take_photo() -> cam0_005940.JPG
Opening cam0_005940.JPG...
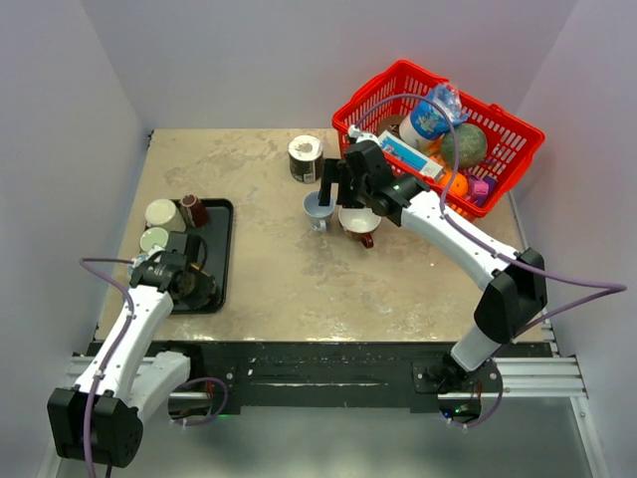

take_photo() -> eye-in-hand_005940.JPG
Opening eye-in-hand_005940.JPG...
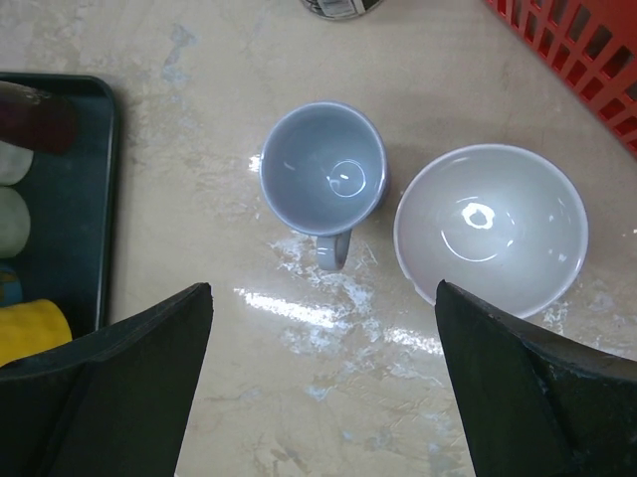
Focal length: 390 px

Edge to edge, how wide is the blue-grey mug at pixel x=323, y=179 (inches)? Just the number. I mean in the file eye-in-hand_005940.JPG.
3.3
